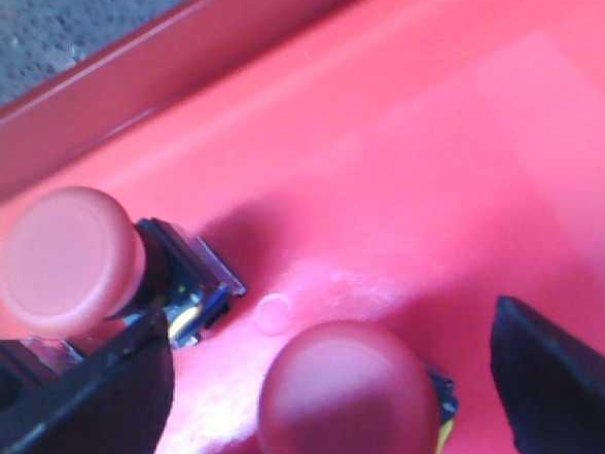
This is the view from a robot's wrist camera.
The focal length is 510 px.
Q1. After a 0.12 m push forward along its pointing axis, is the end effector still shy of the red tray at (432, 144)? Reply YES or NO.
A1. NO

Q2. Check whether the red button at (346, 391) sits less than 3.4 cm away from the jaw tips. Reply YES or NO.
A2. YES

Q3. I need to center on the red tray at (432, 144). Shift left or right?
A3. Right

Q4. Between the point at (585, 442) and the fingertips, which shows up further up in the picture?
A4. The fingertips

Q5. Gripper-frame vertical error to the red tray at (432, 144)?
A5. 0.025 m up

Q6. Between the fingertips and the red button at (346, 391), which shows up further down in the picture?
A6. The red button at (346, 391)

